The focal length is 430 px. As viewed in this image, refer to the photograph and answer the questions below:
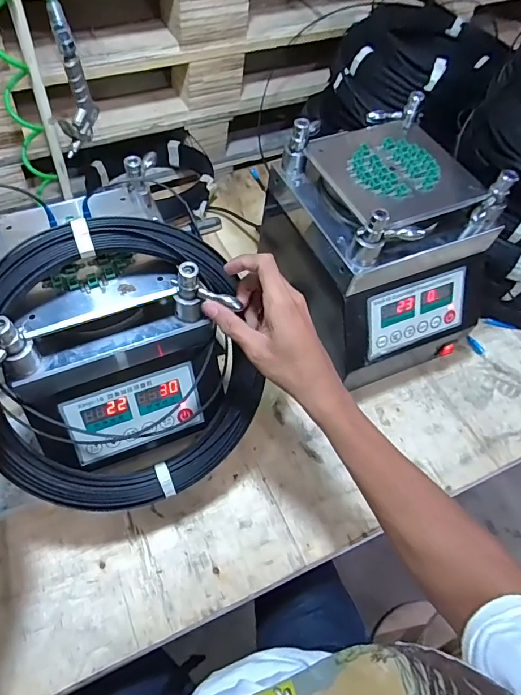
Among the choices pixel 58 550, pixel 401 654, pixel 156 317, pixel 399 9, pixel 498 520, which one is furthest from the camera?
pixel 498 520

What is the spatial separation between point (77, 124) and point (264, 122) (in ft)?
1.98

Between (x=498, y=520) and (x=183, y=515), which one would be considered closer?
(x=183, y=515)

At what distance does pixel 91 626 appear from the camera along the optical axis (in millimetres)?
491

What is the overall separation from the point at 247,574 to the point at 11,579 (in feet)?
0.97

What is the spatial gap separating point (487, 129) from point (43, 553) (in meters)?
0.82

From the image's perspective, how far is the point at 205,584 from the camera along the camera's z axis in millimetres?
534

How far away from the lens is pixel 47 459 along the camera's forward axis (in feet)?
1.45

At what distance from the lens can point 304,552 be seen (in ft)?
1.88

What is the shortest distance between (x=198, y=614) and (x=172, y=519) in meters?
0.12

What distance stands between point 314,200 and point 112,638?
1.951 feet

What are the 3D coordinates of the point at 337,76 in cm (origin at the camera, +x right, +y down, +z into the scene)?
(13.9, -51.5, 85.5)

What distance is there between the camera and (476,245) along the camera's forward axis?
597 mm

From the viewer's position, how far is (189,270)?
1.346ft

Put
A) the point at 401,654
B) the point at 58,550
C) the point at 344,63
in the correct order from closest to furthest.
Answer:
the point at 401,654 < the point at 58,550 < the point at 344,63

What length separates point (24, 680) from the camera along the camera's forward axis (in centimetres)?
45.1

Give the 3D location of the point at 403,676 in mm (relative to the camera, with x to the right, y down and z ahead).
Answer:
(96, 228, 310)

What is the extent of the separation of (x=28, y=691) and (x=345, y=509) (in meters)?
0.43

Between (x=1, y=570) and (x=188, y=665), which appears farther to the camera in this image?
(x=188, y=665)

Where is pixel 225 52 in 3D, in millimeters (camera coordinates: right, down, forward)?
(-73, -564, 836)

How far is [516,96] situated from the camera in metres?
0.59

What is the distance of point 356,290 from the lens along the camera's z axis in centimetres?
53.9

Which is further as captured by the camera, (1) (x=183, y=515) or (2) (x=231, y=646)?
(2) (x=231, y=646)
